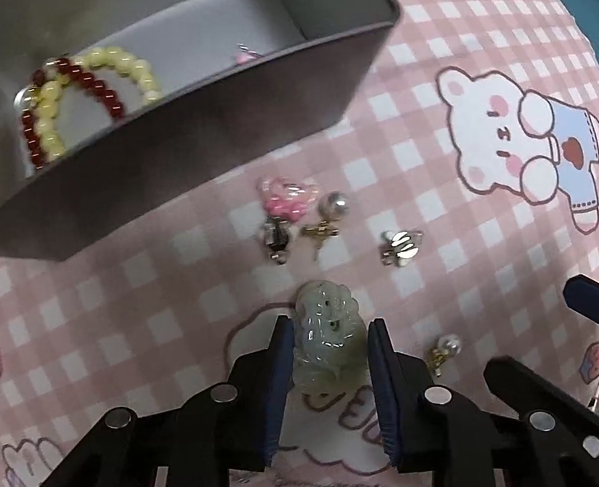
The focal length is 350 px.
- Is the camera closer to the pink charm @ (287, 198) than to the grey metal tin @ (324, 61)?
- No.
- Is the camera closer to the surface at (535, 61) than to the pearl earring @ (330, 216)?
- No.
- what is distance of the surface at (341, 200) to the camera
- Approx. 13.1 centimeters.
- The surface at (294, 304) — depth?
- Approx. 13.3 centimeters.
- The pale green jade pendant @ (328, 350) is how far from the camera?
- Approx. 12.5 centimeters.
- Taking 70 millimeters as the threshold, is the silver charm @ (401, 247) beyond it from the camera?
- Yes.
